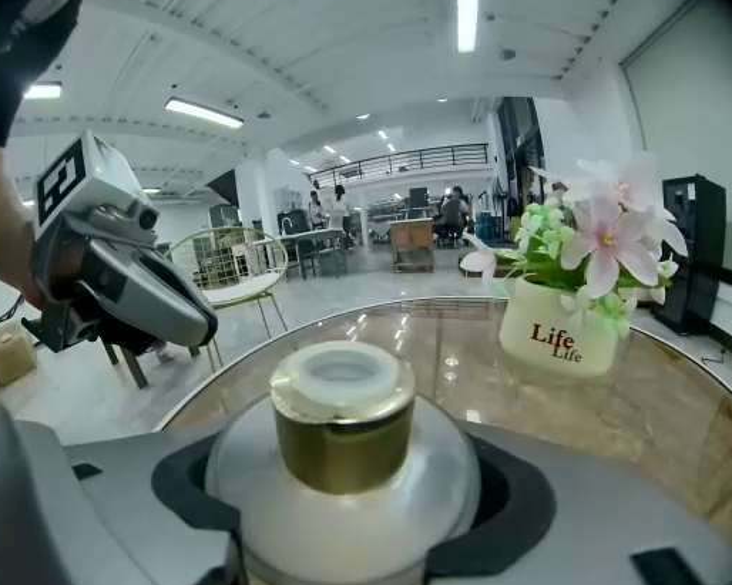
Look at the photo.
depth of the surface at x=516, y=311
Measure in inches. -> About 8.2 in.
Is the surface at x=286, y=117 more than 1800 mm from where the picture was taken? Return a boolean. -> True
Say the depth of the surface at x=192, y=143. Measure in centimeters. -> 283.1 cm.
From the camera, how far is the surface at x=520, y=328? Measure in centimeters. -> Its depth is about 20.4 cm.
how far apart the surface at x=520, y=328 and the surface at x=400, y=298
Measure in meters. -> 1.943 m or so.
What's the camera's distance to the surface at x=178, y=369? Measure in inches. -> Estimated at 42.6 in.
